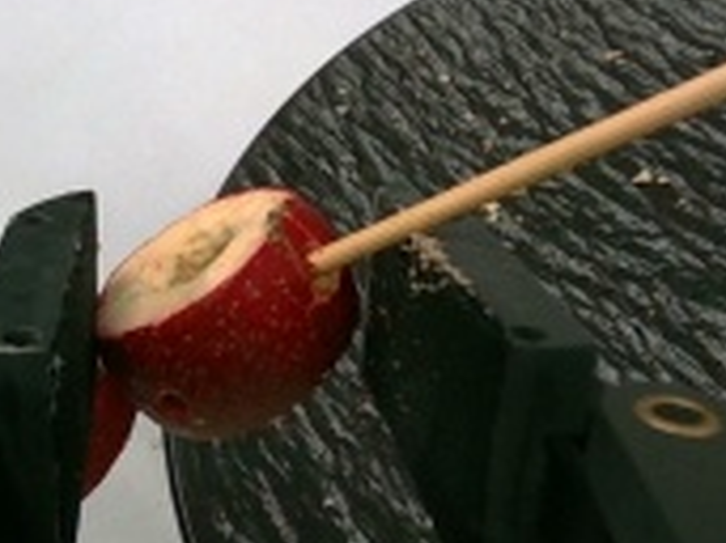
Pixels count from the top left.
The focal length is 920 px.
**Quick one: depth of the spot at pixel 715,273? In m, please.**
The range from the camera to the spot at pixel 715,273 is 0.185 metres.

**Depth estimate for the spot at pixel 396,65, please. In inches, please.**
From where the picture was taken, the spot at pixel 396,65 is about 9.0 inches away.

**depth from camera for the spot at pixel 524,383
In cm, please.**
The depth of the spot at pixel 524,383 is 7.6 centimetres.

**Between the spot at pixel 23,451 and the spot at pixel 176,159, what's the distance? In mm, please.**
The straight-line distance between the spot at pixel 23,451 and the spot at pixel 176,159 is 201 millimetres.

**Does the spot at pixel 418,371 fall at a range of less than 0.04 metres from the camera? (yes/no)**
no

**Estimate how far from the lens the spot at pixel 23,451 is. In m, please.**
From the lens, the spot at pixel 23,451 is about 0.071 metres away.

